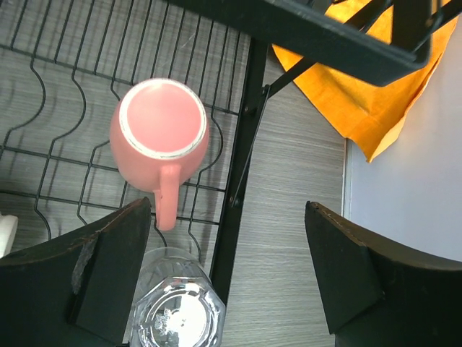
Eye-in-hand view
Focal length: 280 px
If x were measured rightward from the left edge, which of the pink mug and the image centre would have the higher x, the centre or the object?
the centre
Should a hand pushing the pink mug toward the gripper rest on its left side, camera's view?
yes
